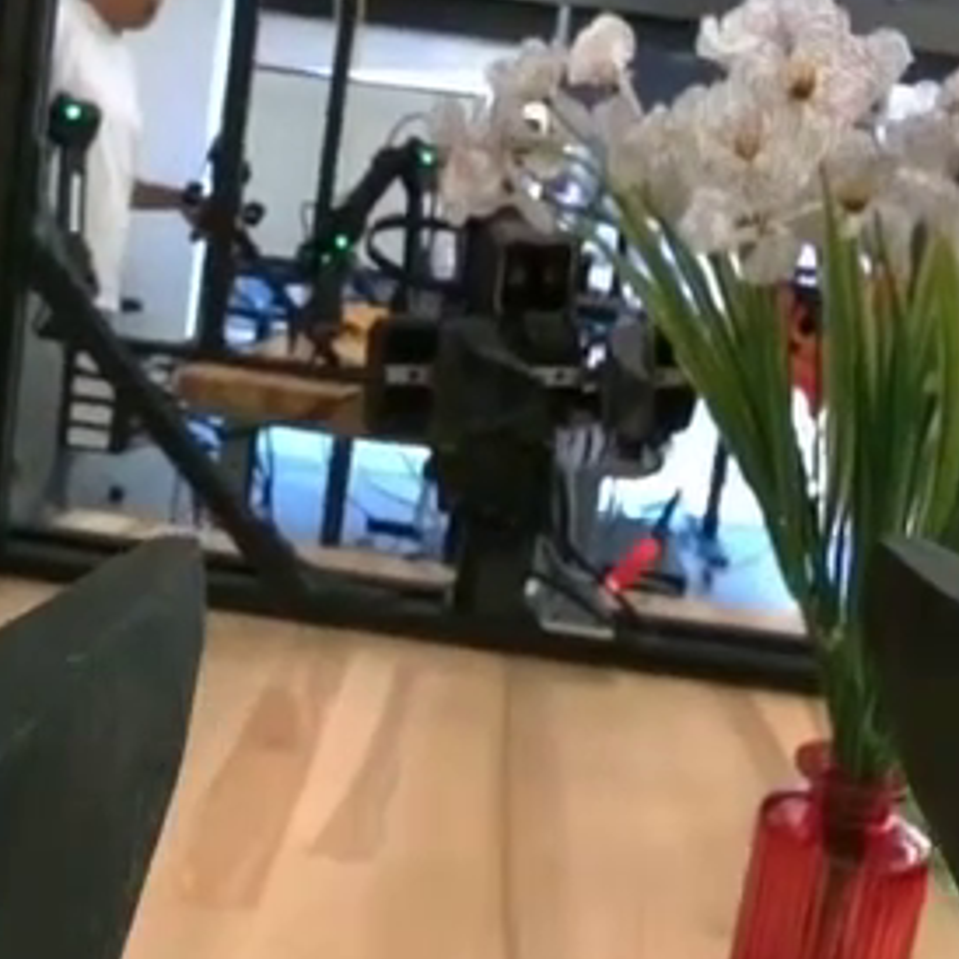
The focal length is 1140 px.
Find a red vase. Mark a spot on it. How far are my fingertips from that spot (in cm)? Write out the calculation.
Where the fingertips would meet: at (561, 595), depth ≈ 10.9 cm
Red vase: at (845, 855), depth ≈ 31.4 cm
Forward = object depth - fingertip depth = 31.4 - 10.9 = 20.5 cm
Right of the fingertips ≈ 9.9 cm
Down from the fingertips ≈ 10.8 cm
Distance = √(forward² + right² + down²) = √(20.5² + 9.9² + 10.8²) = 25.2 cm
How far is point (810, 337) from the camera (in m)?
0.313
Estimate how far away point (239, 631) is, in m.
0.744
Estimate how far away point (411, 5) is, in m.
4.374
